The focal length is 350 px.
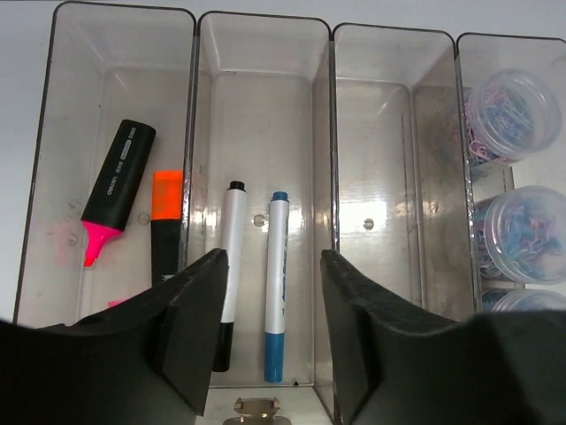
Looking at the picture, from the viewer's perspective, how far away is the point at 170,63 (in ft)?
0.804

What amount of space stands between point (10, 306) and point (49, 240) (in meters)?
0.069

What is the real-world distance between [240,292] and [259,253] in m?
0.029

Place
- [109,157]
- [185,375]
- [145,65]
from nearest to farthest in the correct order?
[185,375] → [109,157] → [145,65]

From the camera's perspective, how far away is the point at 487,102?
215 mm

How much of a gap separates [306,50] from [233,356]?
206 mm

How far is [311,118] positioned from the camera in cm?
25.5

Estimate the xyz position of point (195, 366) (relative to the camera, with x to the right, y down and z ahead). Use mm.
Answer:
(-27, 44, 102)

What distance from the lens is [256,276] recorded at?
0.765 ft

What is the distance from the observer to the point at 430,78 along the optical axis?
0.241 meters

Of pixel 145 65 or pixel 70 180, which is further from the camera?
pixel 145 65

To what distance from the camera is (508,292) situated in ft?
0.644

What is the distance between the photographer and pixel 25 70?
0.244 metres

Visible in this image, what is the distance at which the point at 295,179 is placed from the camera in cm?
24.7

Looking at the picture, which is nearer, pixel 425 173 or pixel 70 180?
pixel 70 180

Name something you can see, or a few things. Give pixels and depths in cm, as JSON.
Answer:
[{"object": "black-capped pen", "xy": [233, 234], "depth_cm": 22.8}, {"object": "orange highlighter", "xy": [166, 227], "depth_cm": 21.8}, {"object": "pink highlighter", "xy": [115, 190], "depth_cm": 22.0}, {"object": "blue-capped pen", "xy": [276, 283], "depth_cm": 22.7}]

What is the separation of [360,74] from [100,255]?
0.731ft

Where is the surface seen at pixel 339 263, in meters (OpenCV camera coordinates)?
(0.019, 0.016, 0.121)
